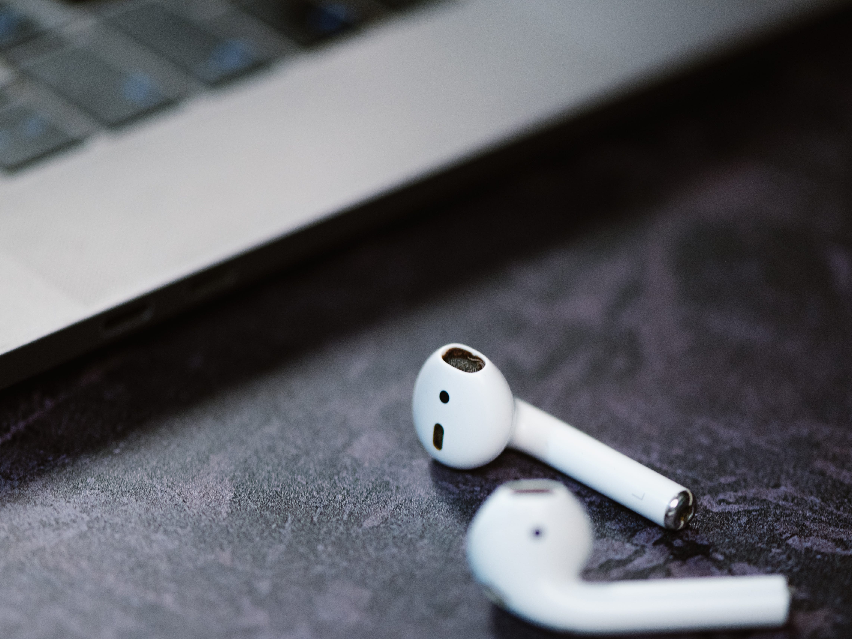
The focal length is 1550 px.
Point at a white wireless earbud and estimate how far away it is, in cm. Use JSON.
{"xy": [554, 559], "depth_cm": 18.9}
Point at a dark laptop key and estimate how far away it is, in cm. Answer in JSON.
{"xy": [101, 86], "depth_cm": 26.7}
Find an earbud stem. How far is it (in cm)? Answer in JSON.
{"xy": [659, 603], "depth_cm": 19.2}
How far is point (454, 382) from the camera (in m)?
0.21
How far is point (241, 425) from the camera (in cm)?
22.8
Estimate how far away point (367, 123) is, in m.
0.27
